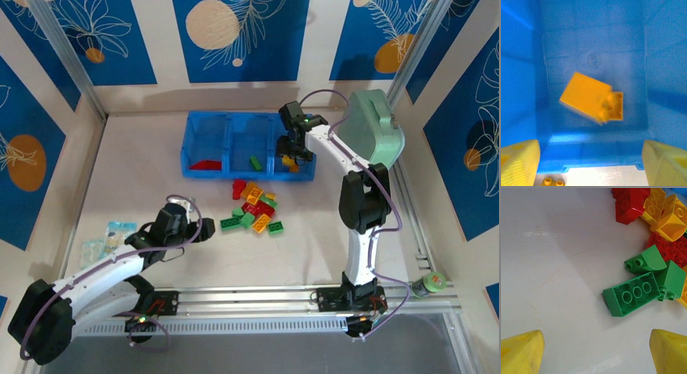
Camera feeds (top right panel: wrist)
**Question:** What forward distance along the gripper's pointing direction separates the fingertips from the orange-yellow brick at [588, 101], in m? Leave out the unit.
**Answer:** 0.067

